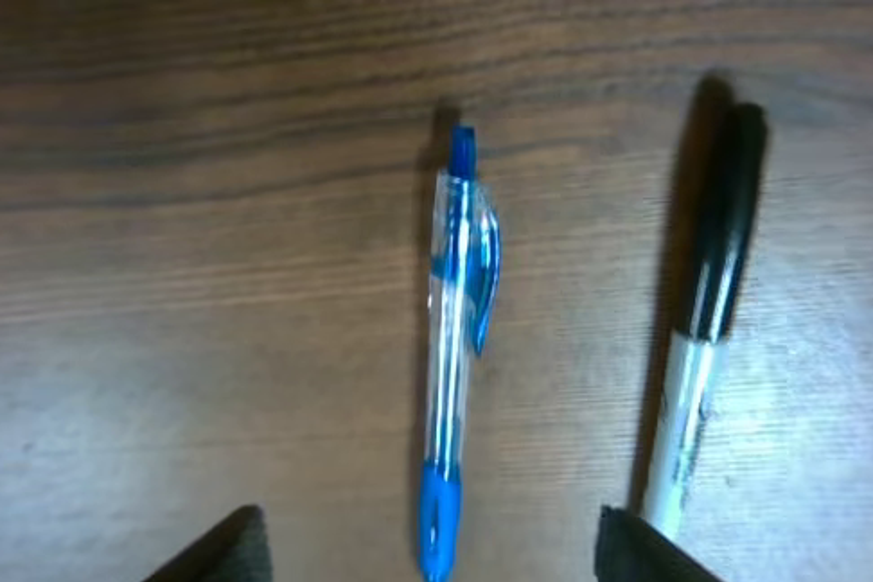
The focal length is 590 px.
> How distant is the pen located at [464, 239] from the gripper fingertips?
Around 6.6 centimeters.
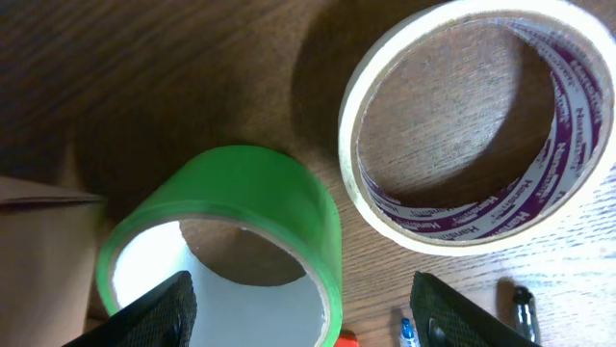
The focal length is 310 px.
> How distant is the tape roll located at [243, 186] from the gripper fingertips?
Around 3.8 centimeters.
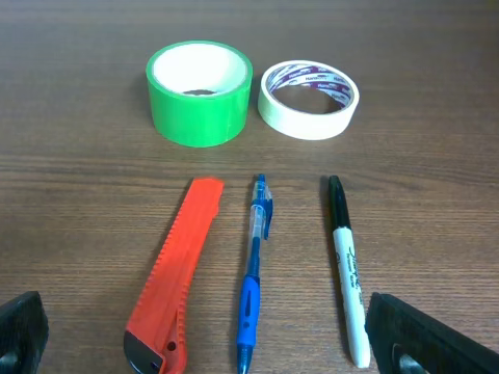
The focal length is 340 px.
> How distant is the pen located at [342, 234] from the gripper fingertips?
Around 16.3 centimeters.
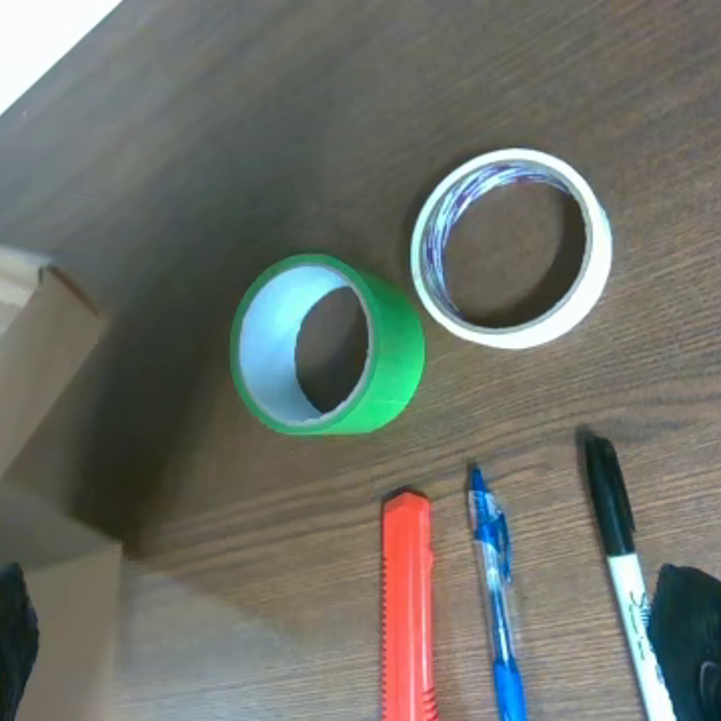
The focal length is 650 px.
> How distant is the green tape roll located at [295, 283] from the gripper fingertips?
Around 26.1 centimeters.
